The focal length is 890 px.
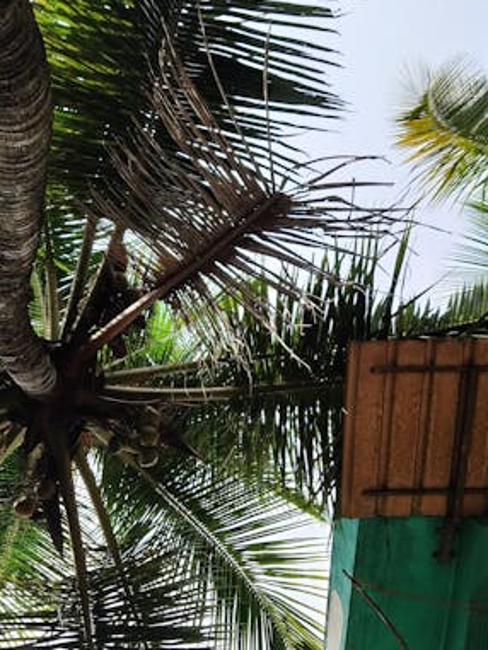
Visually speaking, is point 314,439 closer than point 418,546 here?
No

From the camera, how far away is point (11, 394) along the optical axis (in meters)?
4.46

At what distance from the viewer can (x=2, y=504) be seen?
5663 mm

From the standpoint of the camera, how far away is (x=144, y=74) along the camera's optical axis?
12.9 ft

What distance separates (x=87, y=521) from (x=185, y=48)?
11.3ft

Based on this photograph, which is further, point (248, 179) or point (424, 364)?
point (424, 364)

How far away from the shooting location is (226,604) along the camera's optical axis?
5.61 meters

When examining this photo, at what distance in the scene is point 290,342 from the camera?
453cm

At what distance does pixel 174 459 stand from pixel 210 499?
35 centimetres

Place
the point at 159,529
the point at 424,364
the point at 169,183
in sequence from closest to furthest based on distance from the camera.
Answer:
the point at 169,183
the point at 424,364
the point at 159,529

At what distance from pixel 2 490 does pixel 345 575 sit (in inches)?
118

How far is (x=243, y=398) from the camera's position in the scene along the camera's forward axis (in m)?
4.60

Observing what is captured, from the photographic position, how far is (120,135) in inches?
160

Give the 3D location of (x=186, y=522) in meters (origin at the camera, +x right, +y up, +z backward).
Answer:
(-0.36, -1.25, -5.57)

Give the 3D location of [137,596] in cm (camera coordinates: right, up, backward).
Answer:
(-53, -136, -435)

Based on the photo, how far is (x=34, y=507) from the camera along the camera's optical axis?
14.2 ft

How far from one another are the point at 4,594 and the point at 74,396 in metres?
1.51

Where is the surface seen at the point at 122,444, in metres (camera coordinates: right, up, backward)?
(-0.63, -0.61, -4.55)

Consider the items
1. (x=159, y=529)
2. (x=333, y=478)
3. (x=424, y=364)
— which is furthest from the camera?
(x=159, y=529)

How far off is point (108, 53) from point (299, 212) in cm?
163

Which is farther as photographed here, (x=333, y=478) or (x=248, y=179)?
(x=333, y=478)

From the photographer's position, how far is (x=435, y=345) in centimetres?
363

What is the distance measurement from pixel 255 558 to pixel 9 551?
153 centimetres
